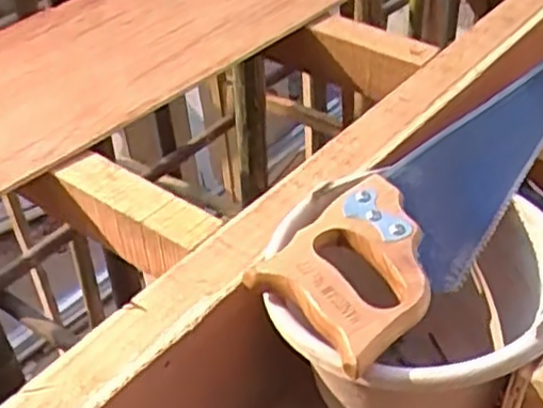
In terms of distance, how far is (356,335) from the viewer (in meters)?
0.52

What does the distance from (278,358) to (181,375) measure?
138 mm

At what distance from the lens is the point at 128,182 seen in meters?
0.76

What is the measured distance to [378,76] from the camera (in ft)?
3.18

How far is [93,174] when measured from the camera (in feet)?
2.48

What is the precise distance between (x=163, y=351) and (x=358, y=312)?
15.2cm

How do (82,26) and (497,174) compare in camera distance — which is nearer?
(497,174)

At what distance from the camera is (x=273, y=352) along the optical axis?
0.71 m

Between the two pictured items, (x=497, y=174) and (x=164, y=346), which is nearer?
(x=164, y=346)

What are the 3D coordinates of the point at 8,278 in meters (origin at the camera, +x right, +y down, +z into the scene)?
(-0.935, 0.263, 2.703)

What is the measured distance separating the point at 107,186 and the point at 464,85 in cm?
42.2

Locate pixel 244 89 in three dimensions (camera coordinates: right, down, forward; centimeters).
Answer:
(-7.5, -32.1, 210.6)

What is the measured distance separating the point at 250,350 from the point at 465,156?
0.28 m

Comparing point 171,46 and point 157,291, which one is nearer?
point 157,291

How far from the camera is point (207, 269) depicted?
643 millimetres

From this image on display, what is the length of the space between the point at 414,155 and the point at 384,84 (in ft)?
0.73

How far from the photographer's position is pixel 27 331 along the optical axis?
257.8cm

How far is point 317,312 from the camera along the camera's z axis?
0.56 m

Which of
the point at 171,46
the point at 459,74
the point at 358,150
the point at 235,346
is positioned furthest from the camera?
the point at 171,46

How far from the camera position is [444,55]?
0.90m

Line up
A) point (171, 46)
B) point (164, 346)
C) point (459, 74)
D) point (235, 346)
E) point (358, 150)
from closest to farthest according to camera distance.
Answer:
point (164, 346) → point (235, 346) → point (358, 150) → point (459, 74) → point (171, 46)

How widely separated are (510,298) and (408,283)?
235mm

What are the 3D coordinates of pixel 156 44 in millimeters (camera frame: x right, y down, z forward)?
(-155, -215, 1017)
